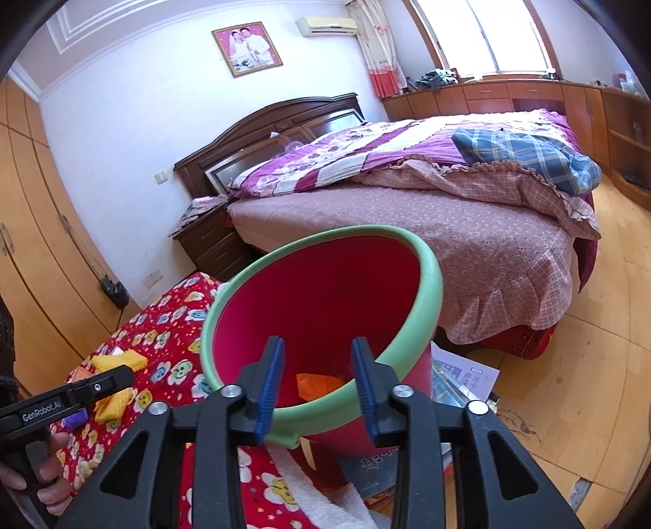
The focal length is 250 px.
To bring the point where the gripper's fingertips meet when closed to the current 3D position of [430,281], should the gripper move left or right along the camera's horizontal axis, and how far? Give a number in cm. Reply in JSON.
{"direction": "right", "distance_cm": 7.8}

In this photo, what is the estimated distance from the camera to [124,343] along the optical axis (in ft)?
1.262

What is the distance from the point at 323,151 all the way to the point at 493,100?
74.83 inches

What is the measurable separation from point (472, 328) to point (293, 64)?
2.790 m

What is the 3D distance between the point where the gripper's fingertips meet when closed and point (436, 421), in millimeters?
77

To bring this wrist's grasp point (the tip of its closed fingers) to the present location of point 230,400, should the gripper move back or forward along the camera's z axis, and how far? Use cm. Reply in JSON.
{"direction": "back", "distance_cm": 5.8}

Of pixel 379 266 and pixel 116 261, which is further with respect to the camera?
pixel 116 261

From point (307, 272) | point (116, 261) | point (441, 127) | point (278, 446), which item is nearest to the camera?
point (278, 446)

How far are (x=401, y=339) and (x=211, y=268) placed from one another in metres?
1.800

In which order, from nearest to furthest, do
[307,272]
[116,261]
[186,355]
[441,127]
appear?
[186,355] → [307,272] → [441,127] → [116,261]

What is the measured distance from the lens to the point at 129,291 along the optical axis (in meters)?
1.655

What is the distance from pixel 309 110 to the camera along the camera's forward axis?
2.134 m

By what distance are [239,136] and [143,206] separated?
99.3 cm

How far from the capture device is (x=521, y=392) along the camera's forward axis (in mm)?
456

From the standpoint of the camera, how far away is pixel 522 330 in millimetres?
394

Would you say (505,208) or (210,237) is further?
(210,237)

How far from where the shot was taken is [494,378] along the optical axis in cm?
30.3

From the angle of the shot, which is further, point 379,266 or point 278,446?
point 379,266

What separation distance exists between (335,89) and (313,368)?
293.1 cm

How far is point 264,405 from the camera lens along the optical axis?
0.075 metres

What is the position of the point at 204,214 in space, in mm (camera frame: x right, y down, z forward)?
(-831, -460, 1631)

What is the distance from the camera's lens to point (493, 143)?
1.279ft

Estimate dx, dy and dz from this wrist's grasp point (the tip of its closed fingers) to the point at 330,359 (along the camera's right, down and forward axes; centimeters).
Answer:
(1.7, 9.8, 27.3)

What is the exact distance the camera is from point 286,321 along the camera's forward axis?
0.355 m

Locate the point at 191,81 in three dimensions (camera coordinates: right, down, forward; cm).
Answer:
(-110.9, -170.0, 145.4)

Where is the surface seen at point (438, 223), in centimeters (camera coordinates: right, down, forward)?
(25.1, -11.6, 48.2)

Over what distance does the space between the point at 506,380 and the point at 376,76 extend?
11.173 ft
